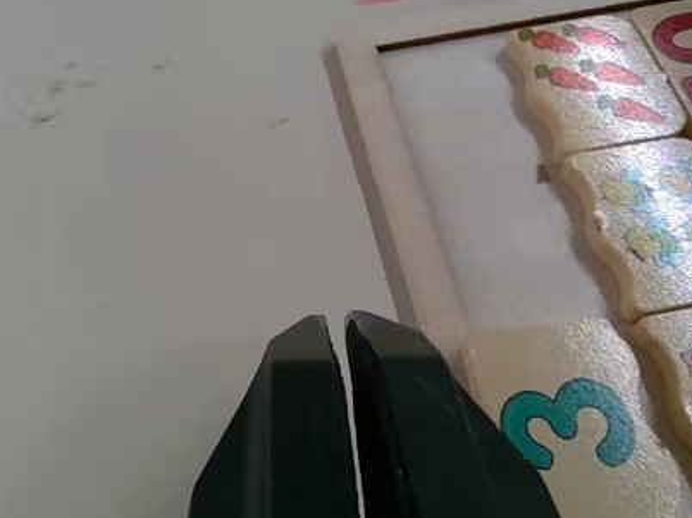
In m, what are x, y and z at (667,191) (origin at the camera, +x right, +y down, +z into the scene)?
(0.063, -0.013, 0.140)

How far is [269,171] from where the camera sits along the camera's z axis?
0.146 m

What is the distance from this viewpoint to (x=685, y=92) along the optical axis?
0.500 ft

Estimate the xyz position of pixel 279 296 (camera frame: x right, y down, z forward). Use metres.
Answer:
(-0.013, 0.007, 0.131)

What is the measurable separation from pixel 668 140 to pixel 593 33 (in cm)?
3.3

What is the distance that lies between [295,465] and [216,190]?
89 mm

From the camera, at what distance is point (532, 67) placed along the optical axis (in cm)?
15.5

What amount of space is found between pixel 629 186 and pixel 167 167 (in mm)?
95

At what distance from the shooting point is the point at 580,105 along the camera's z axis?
0.493 ft

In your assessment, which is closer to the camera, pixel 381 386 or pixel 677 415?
pixel 381 386

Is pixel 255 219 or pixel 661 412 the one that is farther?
pixel 255 219

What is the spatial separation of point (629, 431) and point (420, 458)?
6.4 cm

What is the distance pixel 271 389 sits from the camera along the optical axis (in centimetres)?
7.5

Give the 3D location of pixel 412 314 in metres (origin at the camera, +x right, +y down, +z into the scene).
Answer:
(0.012, 0.010, 0.129)

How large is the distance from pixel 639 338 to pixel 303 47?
0.098 meters

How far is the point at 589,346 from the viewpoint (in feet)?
0.407

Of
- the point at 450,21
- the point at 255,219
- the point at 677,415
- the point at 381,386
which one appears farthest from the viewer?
the point at 450,21

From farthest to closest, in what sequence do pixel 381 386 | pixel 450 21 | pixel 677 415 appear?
pixel 450 21
pixel 677 415
pixel 381 386

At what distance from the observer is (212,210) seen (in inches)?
5.54

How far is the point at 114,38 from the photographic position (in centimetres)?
16.5

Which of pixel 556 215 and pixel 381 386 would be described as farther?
pixel 556 215

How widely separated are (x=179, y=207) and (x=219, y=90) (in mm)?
33

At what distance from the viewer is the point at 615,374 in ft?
0.399
